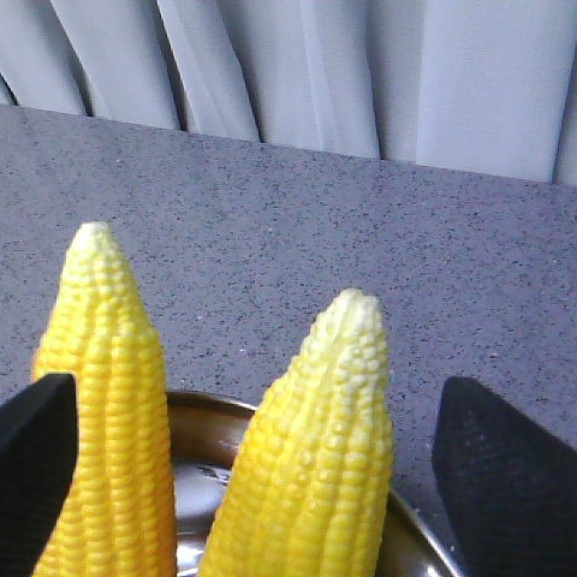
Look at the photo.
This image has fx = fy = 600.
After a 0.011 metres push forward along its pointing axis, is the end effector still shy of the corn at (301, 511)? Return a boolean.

True

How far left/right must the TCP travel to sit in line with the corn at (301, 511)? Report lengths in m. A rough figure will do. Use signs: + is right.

+0.01

